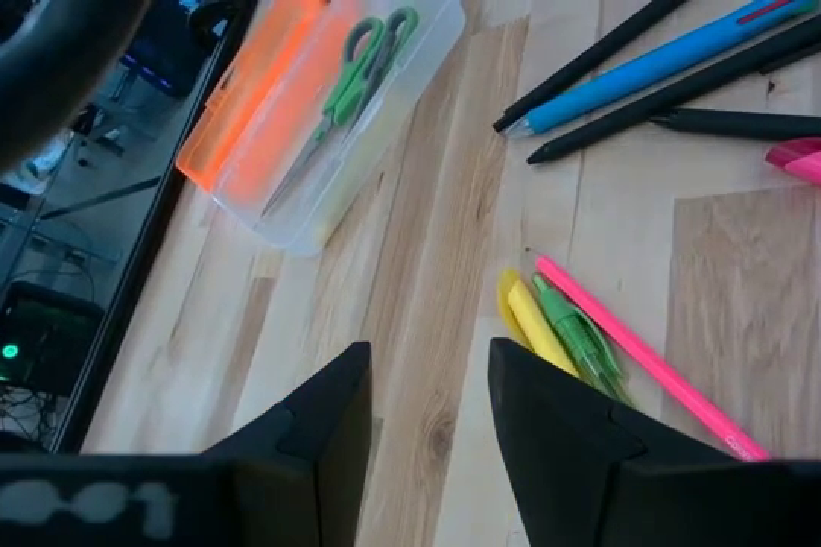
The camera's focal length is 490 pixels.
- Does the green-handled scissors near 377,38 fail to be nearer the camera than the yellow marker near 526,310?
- Yes.
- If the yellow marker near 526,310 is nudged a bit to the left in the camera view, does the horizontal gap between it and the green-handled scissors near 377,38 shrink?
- Yes.
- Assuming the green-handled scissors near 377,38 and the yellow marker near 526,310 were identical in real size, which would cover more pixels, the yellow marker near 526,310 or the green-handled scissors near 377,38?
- The yellow marker.
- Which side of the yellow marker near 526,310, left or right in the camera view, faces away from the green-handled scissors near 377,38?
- Right.
